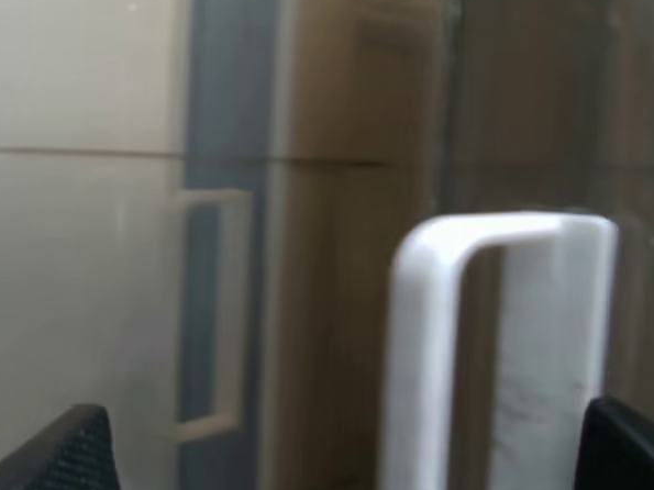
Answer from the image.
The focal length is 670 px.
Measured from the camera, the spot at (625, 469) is 9 centimetres away.
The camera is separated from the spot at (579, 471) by 11 centimetres.
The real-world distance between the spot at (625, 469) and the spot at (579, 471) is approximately 2 centimetres.
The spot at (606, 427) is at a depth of 10 centimetres.
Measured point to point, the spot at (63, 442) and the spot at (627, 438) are 8 centimetres apart.
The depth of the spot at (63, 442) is 10 centimetres.
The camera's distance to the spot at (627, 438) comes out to 10 centimetres.
